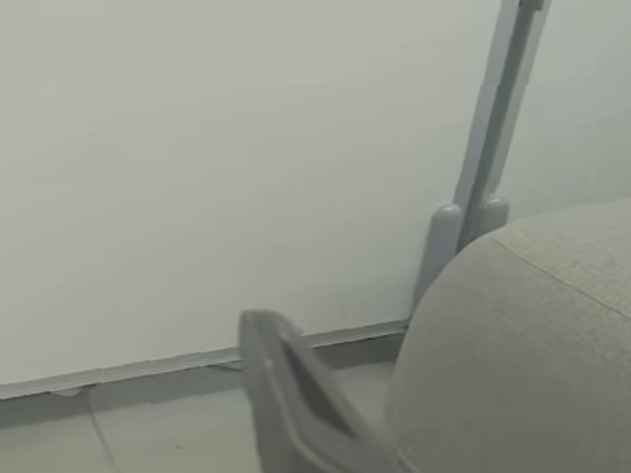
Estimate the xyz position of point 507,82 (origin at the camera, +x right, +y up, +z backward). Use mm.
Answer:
(212, 177, -968)

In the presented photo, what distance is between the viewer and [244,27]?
746 millimetres

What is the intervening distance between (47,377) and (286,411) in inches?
31.20

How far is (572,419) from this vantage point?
585mm

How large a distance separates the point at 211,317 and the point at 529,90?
0.46m

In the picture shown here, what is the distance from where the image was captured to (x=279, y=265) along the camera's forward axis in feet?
3.00

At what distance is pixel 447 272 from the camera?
28.37 inches

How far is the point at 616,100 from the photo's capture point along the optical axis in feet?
3.54

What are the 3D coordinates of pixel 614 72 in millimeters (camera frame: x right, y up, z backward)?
(351, 201, -1054)

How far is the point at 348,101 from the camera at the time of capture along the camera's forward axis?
0.86 meters

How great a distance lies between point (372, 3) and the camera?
0.82 metres

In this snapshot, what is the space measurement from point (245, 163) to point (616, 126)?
528mm

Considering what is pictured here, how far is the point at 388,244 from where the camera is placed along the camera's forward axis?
0.99 metres

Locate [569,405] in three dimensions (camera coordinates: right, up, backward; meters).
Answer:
(0.167, -0.116, -0.589)

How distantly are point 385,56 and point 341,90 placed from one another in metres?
0.06

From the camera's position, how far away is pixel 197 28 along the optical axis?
0.72 m

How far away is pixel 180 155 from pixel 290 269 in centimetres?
22.1

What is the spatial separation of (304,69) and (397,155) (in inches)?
7.05
